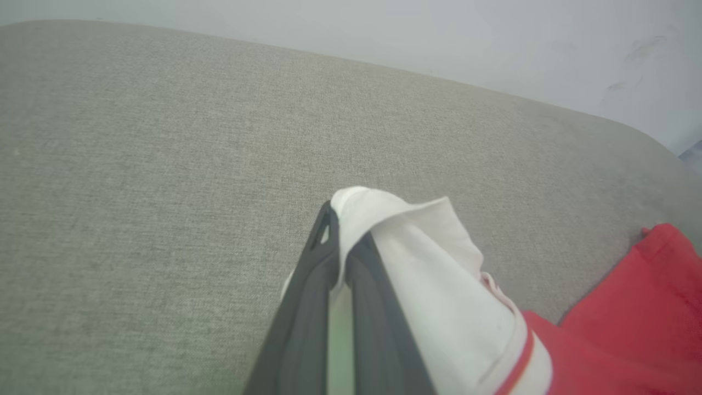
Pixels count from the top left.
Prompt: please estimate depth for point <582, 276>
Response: The estimated depth of point <582, 276> from the camera is 19.4 centimetres.

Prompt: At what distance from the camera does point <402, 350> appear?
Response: Relative to the camera, point <402, 350> sits at a depth of 5.5 centimetres.

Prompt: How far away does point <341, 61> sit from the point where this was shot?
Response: The estimated depth of point <341, 61> from the camera is 34.7 centimetres.

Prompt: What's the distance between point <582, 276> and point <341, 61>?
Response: The straight-line distance between point <582, 276> and point <341, 61> is 33.5 centimetres.

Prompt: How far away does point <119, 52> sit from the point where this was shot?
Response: The distance from the camera to point <119, 52> is 25.8 centimetres.

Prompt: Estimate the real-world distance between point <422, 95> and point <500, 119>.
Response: The Euclidean distance from point <422, 95> to point <500, 119> measures 10.5 centimetres.

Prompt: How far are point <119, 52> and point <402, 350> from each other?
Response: In the real scene, point <119, 52> and point <402, 350> are separated by 36.0 centimetres, point to point.

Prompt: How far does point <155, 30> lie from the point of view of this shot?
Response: Point <155, 30> lies at roughly 31.4 centimetres from the camera.

